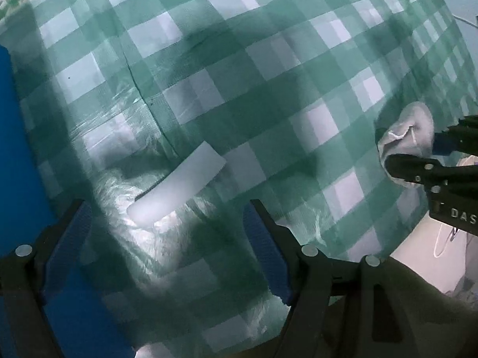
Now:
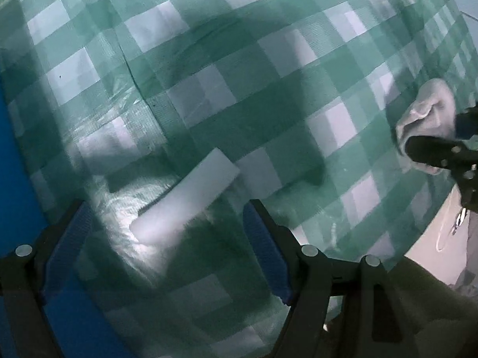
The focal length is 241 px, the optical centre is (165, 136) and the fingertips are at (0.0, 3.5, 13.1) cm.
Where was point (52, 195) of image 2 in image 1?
[58, 185]
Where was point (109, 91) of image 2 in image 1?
[113, 91]
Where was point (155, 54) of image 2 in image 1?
[154, 59]
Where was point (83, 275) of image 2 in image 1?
[83, 259]
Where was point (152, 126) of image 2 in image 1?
[150, 122]
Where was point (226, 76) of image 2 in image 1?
[216, 79]
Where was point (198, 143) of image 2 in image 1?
[190, 138]
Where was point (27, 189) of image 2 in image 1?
[36, 180]
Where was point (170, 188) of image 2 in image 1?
[164, 177]
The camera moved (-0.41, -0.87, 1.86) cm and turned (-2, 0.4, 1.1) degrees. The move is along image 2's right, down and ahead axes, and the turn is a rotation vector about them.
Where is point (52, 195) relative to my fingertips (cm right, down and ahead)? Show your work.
Match in image 1: (58, 185)
Lens distortion: too large to triangulate
Depth ≈ 14.7 cm
Right of the camera ≈ -7.7 cm
Down from the camera ≈ 4.0 cm
Offset = (right, down, depth) − fingertips = (-7.7, 4.0, 14.7) − (0.0, 3.5, 13.1) = (-7.7, 0.5, 1.6) cm
Between the fingers? no
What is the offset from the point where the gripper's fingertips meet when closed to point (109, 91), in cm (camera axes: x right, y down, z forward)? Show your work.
Match in image 1: (113, 91)
Lens distortion: small
Corrected for the turn = (113, 91) rotated by (2, -0.4, -1.1) degrees = (110, 83)
Shift in y = 83 − 91 = -8 px, too small to triangulate
Depth ≈ 14.7 cm
Right of the camera = (x − centre x) × depth ÷ focal length = (109 − 165) × 14.7 ÷ 241 = -3.4 cm
Down from the camera = (y − centre y) × depth ÷ focal length = (91 − 136) × 14.7 ÷ 241 = -2.7 cm
Offset = (right, down, depth) − fingertips = (-3.4, -2.7, 14.7) − (0.0, 3.5, 13.1) = (-3.4, -6.2, 1.6) cm
Between the fingers? no
